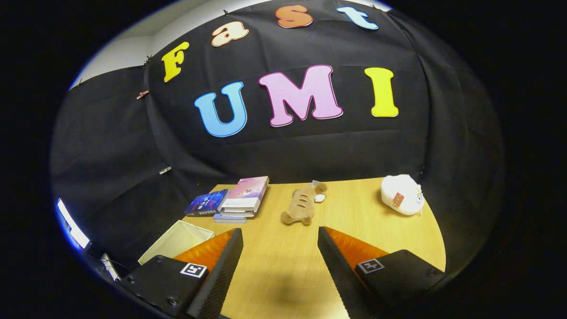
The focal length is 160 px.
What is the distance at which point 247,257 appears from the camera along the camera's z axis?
0.409 meters

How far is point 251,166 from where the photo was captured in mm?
895

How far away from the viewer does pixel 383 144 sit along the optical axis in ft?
2.269

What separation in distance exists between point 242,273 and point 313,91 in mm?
856

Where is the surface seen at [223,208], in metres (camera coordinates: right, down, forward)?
(-0.244, 0.227, 0.582)

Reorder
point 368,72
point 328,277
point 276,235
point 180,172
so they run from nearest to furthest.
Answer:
1. point 328,277
2. point 276,235
3. point 368,72
4. point 180,172

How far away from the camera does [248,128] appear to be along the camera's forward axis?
2.611 ft

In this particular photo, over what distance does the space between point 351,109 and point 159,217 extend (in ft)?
4.504

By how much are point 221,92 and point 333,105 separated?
0.573 metres

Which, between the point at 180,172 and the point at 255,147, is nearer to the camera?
the point at 255,147

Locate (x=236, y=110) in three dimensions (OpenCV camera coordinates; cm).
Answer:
(-24.4, -29.8, 76.1)

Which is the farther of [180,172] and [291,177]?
[180,172]

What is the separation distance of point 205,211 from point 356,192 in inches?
26.30

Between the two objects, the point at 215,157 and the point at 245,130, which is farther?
the point at 215,157

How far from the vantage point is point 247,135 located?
815 millimetres

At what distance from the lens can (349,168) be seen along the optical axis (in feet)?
2.555

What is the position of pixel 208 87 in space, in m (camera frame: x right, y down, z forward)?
(-0.418, -0.476, 0.728)

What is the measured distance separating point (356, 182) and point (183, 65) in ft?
4.191

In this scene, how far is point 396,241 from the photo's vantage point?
31.0cm

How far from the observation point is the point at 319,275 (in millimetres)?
297

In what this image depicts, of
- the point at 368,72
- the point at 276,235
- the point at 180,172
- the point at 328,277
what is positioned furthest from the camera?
the point at 180,172

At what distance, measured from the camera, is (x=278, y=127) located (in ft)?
2.511

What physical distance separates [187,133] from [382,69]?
1.201 meters
